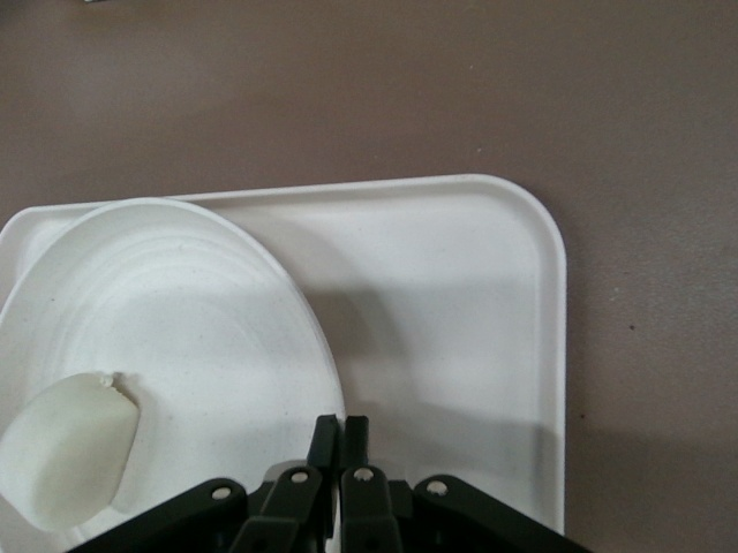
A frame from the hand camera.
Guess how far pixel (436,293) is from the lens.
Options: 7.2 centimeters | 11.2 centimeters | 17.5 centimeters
17.5 centimeters
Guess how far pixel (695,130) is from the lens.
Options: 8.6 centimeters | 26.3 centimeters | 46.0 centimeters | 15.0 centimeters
15.0 centimeters
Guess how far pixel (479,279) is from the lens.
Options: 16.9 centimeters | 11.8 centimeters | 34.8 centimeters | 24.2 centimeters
16.9 centimeters
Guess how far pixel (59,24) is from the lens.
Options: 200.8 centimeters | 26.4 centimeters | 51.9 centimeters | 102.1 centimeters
26.4 centimeters
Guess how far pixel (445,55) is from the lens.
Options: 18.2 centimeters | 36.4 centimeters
18.2 centimeters
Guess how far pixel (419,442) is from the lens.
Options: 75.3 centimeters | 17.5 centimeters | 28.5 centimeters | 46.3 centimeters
17.5 centimeters
